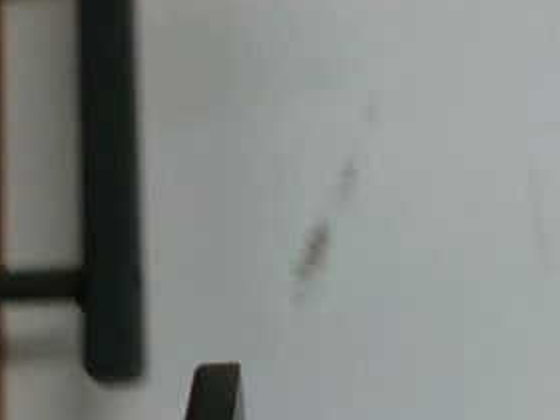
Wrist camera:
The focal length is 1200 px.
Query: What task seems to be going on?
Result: The gripper seems to be approaching a handle, perhaps to pull something open, though the photo alone doesn't make it certain.
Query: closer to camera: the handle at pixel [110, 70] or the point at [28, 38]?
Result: the handle at pixel [110, 70]
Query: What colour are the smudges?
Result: The smudges are a greyish brown.
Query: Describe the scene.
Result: A blurry close-up shows a pale, flat surface with a few brownish smudges and a faint thin line. A dark bar with a side post runs down the left, like a handle. The tip of another dark object, likely the gripper's finger, pokes in at the bottom edge.
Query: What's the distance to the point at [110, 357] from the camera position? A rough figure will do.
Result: 30cm
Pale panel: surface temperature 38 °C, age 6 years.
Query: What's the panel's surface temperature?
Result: The panel's surface temperature is 38 °C.
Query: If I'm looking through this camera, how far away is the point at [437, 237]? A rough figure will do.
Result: 37cm
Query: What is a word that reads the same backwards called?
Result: A palindrome
